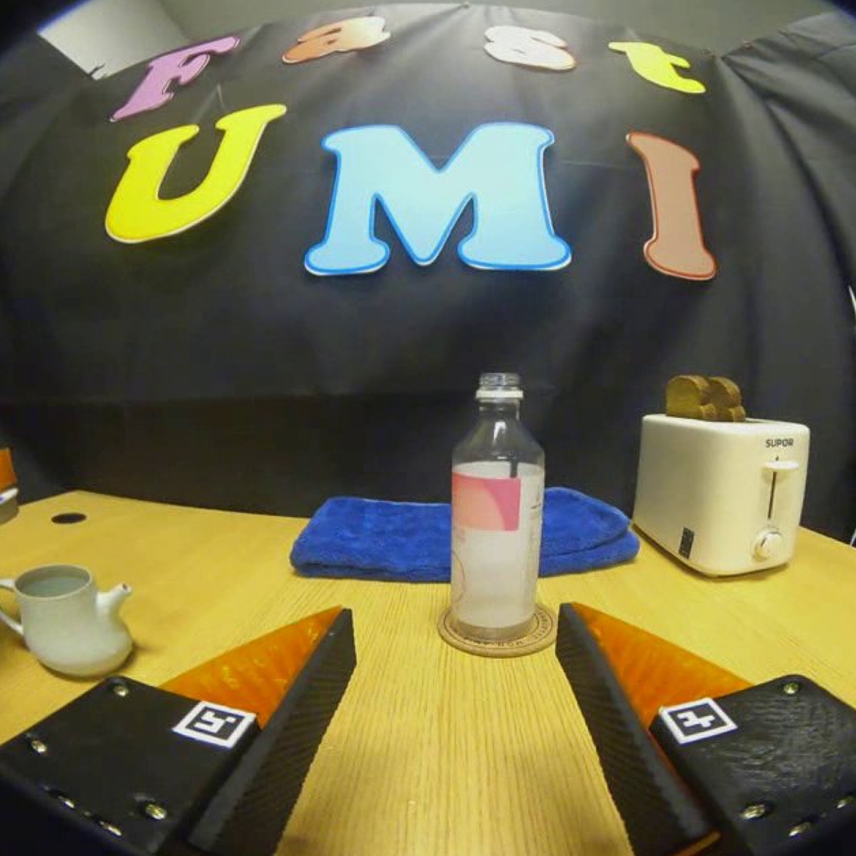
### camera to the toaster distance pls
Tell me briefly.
Around 331mm.

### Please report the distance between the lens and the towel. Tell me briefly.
409mm from the camera.

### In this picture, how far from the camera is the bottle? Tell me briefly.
Depth: 251mm.

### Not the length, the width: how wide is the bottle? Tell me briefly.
55mm, roughly.

